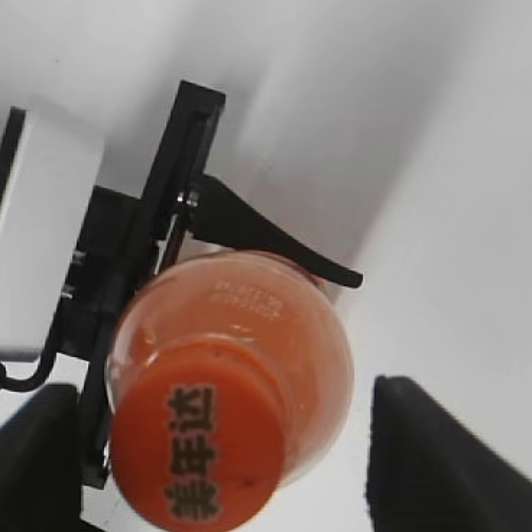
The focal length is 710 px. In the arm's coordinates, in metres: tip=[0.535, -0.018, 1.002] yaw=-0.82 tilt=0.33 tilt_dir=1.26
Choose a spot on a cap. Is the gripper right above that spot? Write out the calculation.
Cap: pixel (197, 457)
Where the gripper would land: (226, 434)
Error right in the picture: about -0.004 m
Error up in the picture: about -0.001 m
Picture right, in the arm's axes = (cos(yaw), sin(yaw)) = (cos(-0.82), sin(-0.82)) = (0.682, -0.731)
Picture up, in the arm's axes = (-sin(yaw), cos(yaw)) = (0.731, 0.682)
Move = error right * picture right + error up * picture up = -0.004 * (0.682, -0.731) + (-0.001) * (0.731, 0.682) = (-0.003, 0.002) m
New position = tip + move = (0.535, -0.018) + (-0.003, 0.002) = (0.532, -0.016) m
Length of the move = sqrt((-0.003)^2 + 0.002^2) = 0.004 m
Lined up (within 0.02 m)? 0.004 < 0.02, so yes
